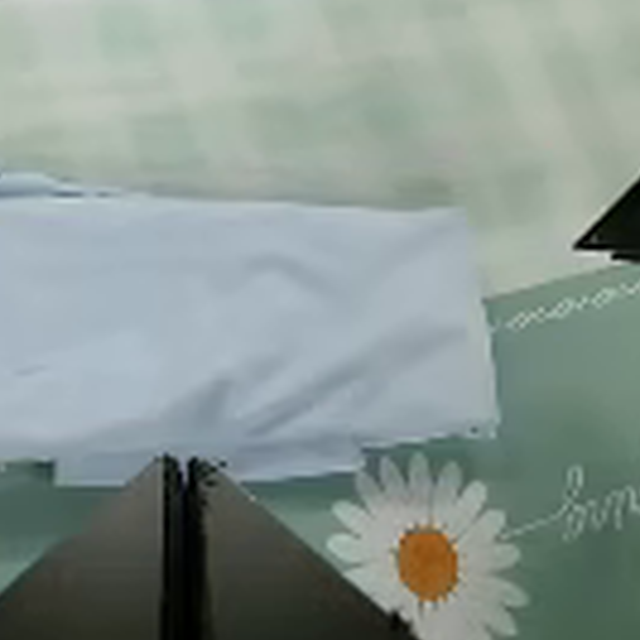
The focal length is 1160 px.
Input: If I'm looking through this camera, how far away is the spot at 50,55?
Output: Its depth is about 64.9 cm.
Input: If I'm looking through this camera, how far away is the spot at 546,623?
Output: Its depth is about 65.4 cm.
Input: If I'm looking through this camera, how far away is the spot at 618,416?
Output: Its depth is about 73.2 cm.
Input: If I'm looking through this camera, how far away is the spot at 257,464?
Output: Its depth is about 59.0 cm.
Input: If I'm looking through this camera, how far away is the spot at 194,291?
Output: Its depth is about 57.5 cm.
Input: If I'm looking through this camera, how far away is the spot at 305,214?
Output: Its depth is about 62.4 cm.
